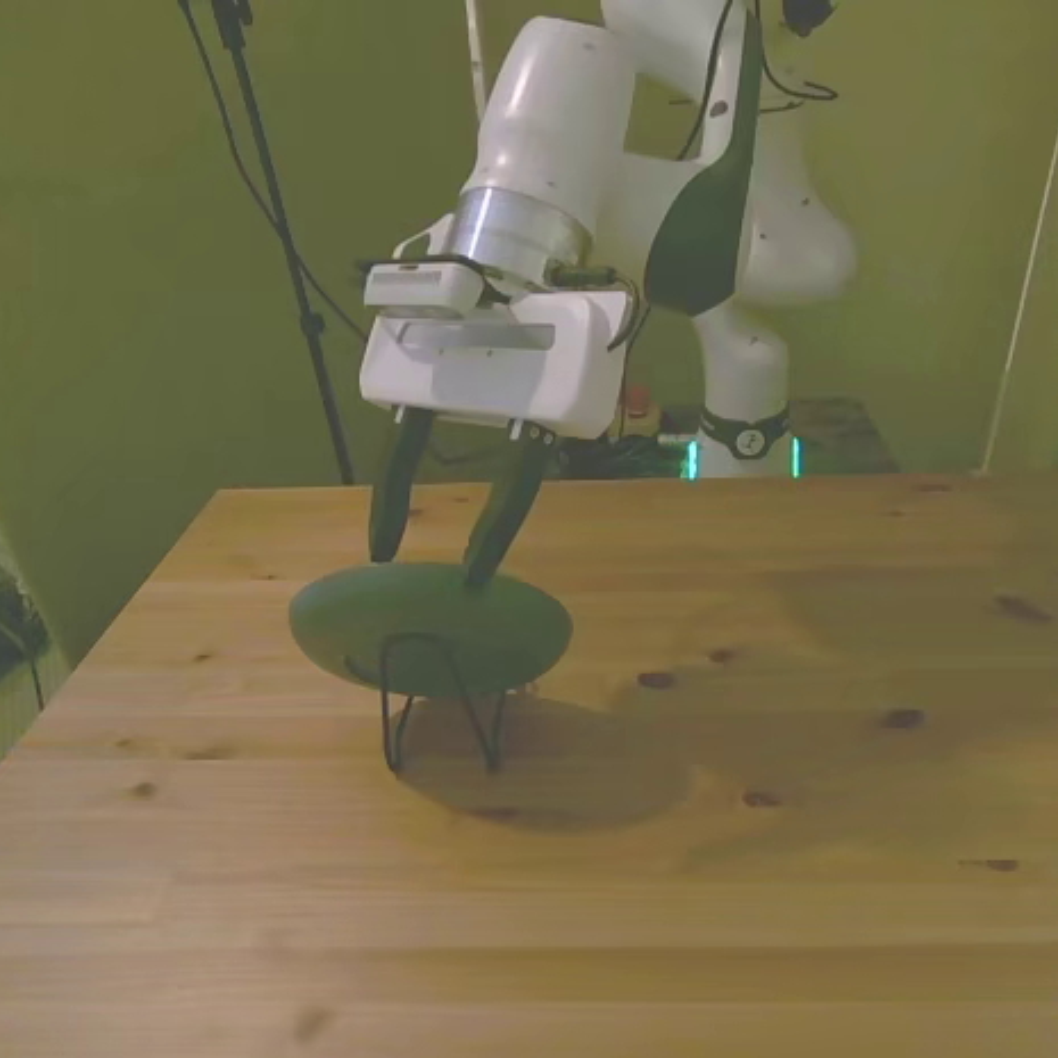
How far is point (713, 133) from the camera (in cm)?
62.1
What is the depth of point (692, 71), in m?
0.68
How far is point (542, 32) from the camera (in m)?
0.52
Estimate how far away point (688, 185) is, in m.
0.58
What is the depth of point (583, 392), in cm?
47.0
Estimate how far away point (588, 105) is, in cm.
51.5
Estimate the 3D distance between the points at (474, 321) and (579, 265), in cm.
7.1
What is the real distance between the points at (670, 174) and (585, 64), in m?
0.10
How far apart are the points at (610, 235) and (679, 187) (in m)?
0.05
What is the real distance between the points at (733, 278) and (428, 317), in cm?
20.5
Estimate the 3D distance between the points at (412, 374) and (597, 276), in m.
0.14
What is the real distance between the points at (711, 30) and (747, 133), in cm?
9.4
